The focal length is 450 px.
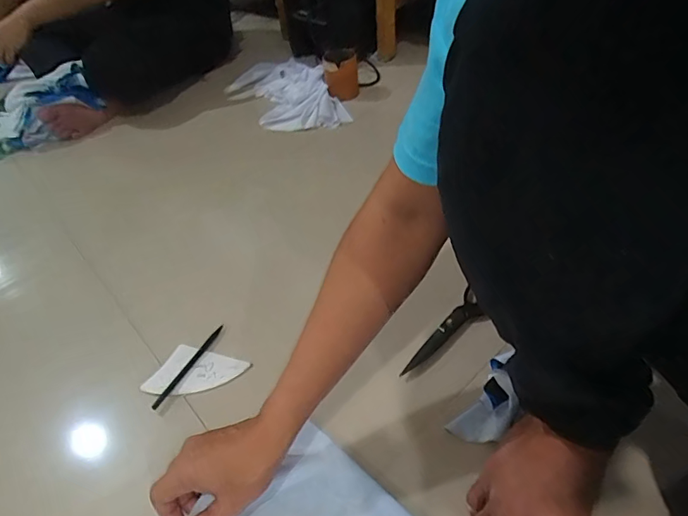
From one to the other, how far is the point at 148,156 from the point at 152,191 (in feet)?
0.31

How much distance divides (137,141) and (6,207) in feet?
1.00

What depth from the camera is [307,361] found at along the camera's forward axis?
1.416 feet

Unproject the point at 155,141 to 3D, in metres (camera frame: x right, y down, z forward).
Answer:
(-0.447, -0.276, 1.063)

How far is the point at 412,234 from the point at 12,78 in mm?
1468

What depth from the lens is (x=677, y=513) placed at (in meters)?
0.43

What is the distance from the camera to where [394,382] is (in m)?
0.56

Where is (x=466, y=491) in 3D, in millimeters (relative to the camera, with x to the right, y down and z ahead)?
(129, 245, 469)

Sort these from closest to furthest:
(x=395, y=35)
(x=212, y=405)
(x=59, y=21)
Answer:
(x=212, y=405)
(x=59, y=21)
(x=395, y=35)

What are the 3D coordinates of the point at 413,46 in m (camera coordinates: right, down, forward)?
(0.199, -0.608, 1.288)

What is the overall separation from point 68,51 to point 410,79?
869 mm

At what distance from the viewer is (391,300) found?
17.40 inches

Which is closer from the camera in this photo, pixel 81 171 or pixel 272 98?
pixel 81 171

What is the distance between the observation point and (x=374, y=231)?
16.47 inches

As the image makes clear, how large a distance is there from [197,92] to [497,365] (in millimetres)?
1061

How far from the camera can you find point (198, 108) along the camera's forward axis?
4.092ft

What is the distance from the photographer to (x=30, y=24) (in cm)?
104.6

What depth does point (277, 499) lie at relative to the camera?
18.91 inches

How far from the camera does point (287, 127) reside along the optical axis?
1049 millimetres

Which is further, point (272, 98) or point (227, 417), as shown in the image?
point (272, 98)

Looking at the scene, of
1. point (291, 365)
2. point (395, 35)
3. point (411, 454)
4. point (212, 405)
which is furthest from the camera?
point (395, 35)

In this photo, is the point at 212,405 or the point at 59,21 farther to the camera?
the point at 59,21

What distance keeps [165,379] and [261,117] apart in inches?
26.95
